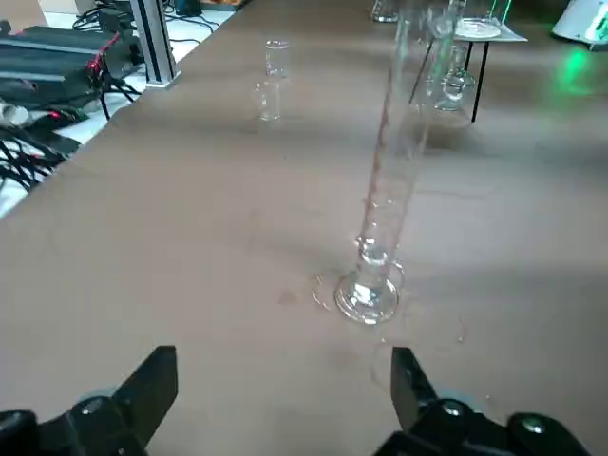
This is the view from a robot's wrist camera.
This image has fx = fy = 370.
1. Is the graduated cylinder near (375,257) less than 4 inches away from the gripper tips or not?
Nope
